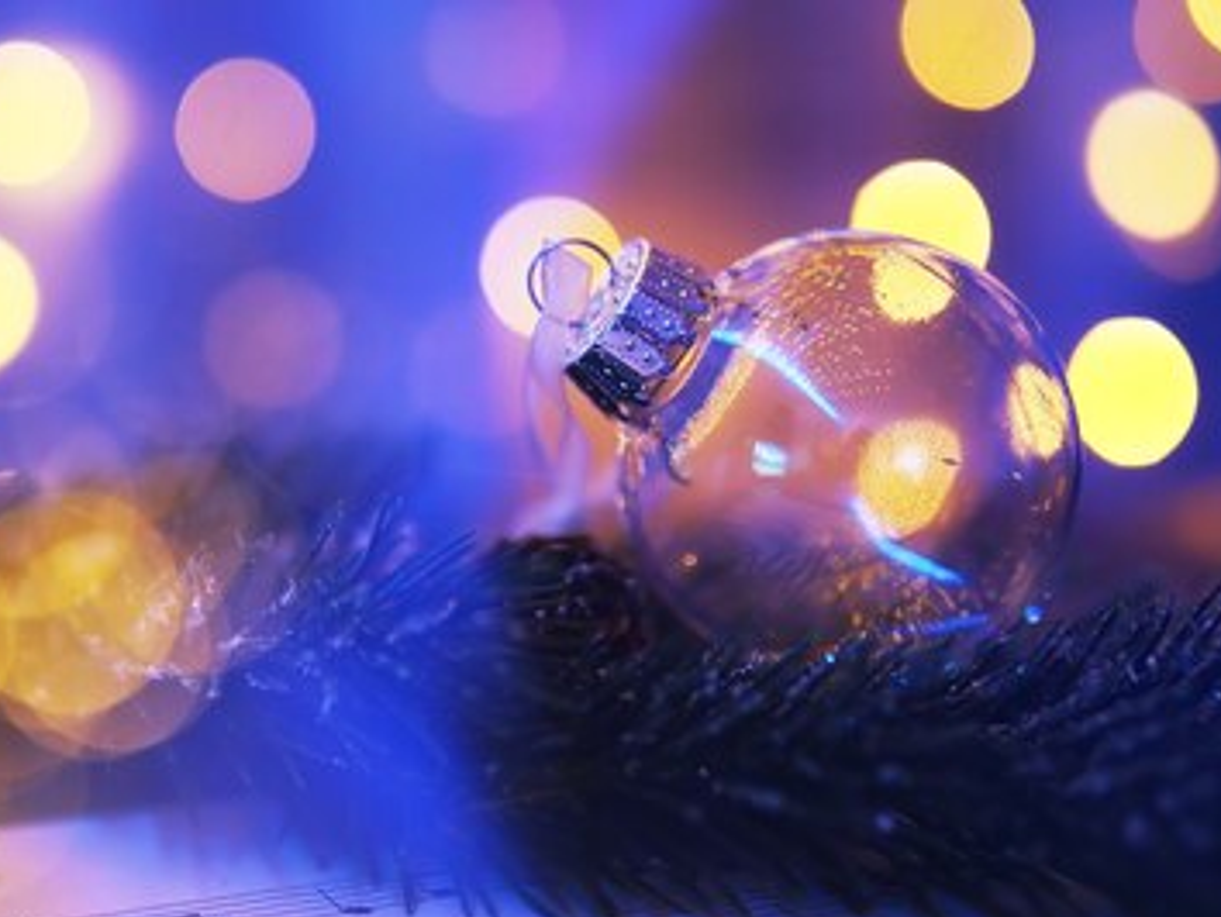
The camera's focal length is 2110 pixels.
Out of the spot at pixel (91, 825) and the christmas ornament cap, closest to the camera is the christmas ornament cap.
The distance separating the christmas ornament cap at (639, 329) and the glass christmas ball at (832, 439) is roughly 2.8 cm.
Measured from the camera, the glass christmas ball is 26.3 cm away.
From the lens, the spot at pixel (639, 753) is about 24.5 cm away.
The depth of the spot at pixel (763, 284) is 27.1 cm.
